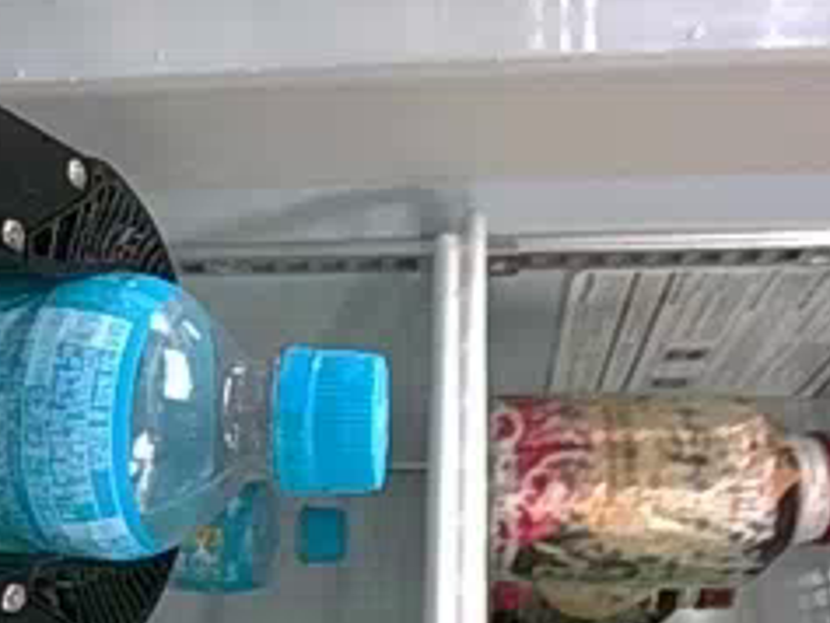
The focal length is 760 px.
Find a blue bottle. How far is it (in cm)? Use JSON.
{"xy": [26, 414], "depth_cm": 14.0}
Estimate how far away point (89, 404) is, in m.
0.14
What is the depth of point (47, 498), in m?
0.14
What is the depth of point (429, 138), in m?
0.23
